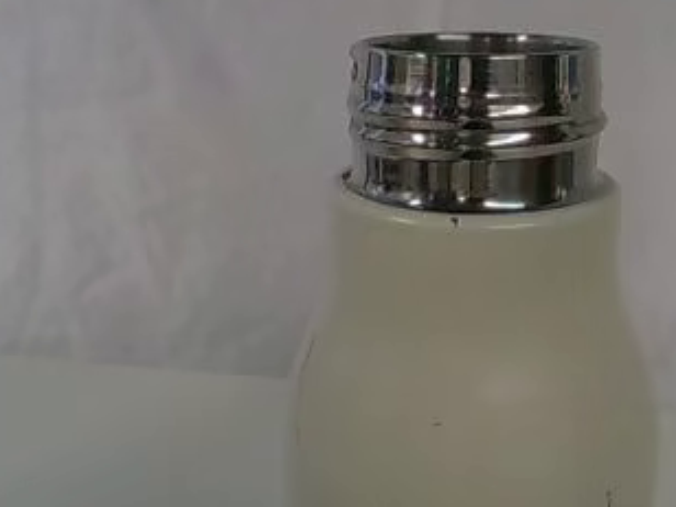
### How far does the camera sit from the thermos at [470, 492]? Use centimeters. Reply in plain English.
From where the picture was taken, the thermos at [470, 492] is about 12.8 cm away.

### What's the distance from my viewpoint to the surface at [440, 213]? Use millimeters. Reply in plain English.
The camera sees the surface at [440, 213] at a depth of 125 mm.

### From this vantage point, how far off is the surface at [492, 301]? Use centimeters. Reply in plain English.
The camera is separated from the surface at [492, 301] by 12.6 cm.

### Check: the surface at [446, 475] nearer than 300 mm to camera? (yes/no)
Yes.

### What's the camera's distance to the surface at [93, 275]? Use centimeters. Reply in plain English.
In camera coordinates, the surface at [93, 275] has a depth of 62.5 cm.

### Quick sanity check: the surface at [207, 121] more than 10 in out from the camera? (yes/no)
Yes.

